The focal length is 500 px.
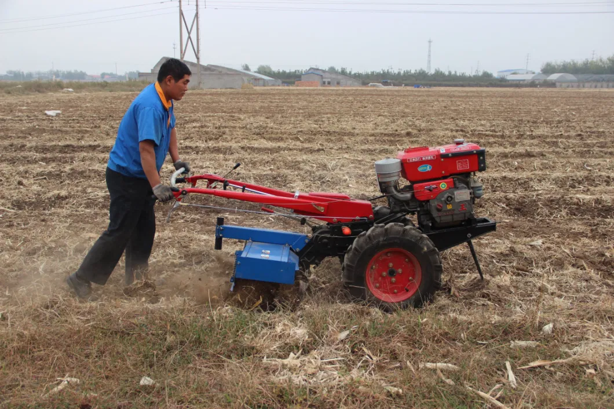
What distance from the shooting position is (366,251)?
369cm

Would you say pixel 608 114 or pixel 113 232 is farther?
pixel 608 114

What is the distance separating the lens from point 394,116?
52.5ft

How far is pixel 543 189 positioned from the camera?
7.09m

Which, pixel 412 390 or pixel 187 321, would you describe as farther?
pixel 187 321

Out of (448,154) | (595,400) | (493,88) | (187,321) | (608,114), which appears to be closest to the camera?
(595,400)

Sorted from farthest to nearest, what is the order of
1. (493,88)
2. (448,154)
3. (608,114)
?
(493,88) → (608,114) → (448,154)

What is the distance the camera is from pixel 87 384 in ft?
8.90

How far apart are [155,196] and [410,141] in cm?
831

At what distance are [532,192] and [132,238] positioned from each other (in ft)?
17.7

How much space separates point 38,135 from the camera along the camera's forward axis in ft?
36.7

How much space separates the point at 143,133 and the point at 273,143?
7007 mm

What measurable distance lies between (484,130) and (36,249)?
10792mm

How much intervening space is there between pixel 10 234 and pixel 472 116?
14.0m

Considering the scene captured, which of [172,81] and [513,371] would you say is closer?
[513,371]

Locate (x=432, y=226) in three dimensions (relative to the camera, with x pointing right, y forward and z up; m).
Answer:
(1.03, 4.05, -0.18)

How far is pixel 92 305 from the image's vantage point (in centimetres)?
365

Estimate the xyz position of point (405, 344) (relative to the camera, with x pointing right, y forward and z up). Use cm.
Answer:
(62, 314, -88)

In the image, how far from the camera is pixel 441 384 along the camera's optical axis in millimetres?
2719

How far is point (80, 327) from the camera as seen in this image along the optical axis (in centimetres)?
321

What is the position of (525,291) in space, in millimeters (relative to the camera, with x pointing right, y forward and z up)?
(1821, 4133, -726)

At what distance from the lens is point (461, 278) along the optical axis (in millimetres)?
4418

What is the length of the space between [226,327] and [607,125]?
14259 mm
